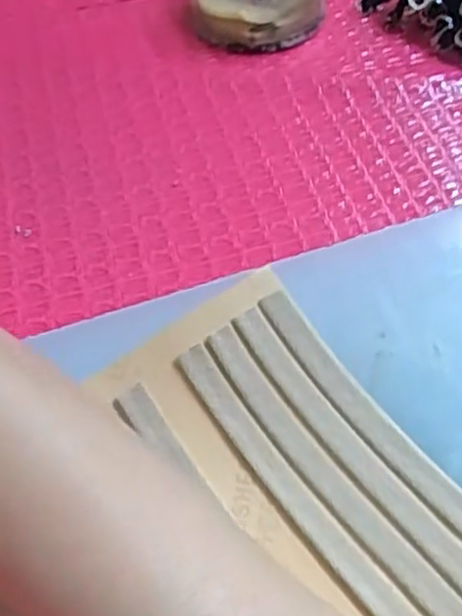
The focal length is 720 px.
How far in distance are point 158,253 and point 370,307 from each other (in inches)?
5.27

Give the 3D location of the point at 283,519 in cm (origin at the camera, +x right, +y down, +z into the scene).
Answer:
(1.7, 7.0, 23.5)

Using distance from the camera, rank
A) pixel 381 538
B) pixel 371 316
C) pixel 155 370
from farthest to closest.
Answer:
pixel 371 316 > pixel 155 370 > pixel 381 538

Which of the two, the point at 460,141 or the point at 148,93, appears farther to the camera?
the point at 148,93

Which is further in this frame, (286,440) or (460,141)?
(460,141)

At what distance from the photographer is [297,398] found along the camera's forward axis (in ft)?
0.834

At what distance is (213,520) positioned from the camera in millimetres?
183

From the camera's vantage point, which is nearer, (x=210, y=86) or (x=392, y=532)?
(x=392, y=532)

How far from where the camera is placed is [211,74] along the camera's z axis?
474mm

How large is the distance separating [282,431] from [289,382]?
0.059 ft

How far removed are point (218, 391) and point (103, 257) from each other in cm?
15.1

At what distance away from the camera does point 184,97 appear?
457 mm

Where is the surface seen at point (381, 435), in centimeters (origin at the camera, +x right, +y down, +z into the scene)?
(5.3, 4.5, 24.9)

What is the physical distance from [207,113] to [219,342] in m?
0.232

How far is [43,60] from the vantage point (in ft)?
1.706

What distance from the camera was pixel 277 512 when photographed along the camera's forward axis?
23.6 centimetres

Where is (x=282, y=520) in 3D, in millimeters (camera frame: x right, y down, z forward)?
(17, 70, 234)

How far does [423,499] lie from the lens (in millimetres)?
235

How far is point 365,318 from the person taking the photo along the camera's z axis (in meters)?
0.283

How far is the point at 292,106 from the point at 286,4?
0.098 m

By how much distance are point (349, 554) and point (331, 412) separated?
0.049m

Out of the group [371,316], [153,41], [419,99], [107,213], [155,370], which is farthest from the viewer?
[153,41]

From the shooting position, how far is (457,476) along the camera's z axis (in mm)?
241
